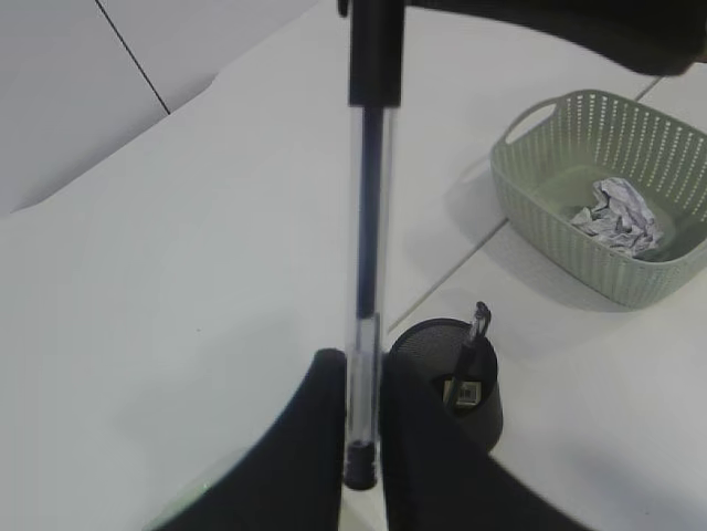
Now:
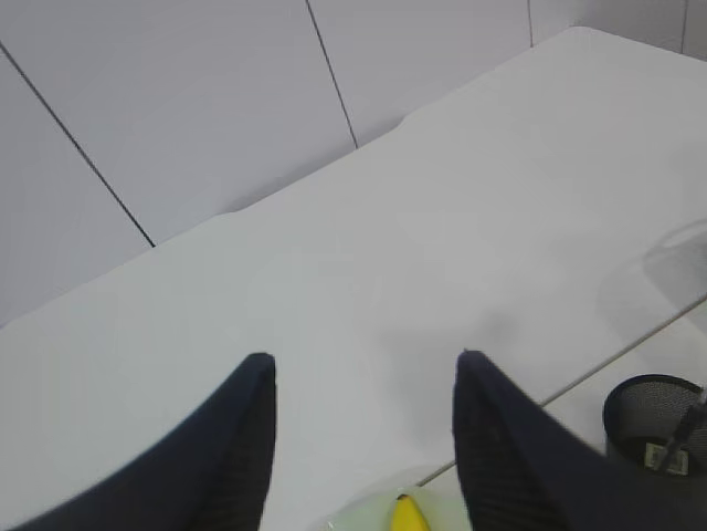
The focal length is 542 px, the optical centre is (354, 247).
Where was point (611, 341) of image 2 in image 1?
[416, 284]
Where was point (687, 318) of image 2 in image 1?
[483, 250]
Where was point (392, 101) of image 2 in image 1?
[199, 58]
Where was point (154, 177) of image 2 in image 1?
out of view
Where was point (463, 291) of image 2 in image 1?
[280, 256]
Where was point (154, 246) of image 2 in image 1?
out of view
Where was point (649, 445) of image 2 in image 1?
[446, 382]
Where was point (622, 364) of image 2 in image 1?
[426, 306]
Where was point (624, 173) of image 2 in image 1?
[427, 112]
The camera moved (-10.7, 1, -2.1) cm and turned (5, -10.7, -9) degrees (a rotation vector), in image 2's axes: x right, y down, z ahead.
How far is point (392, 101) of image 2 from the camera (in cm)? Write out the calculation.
Same point in image 1: (199, 58)
Lens distortion: small
With the camera's turn undone = (199, 58) rotated by (-5, 10.7, 9) degrees = (332, 101)
Parallax in x = 332 - 392 = -60 px
Pixels from centre = 332 - 354 = -22 px
Depth = (focal length * move right - pixels from centre * move ahead) / parallax = (542 * (-10.7) - (-22) * (-2.1)) / (-60) = (-5799.4 - 46.2) / (-60) = -5845.6 / (-60) = 97.4 cm
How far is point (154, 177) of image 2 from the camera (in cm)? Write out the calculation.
Same point in image 1: out of view, so can't triangulate
Depth by eye: about 86.5 cm
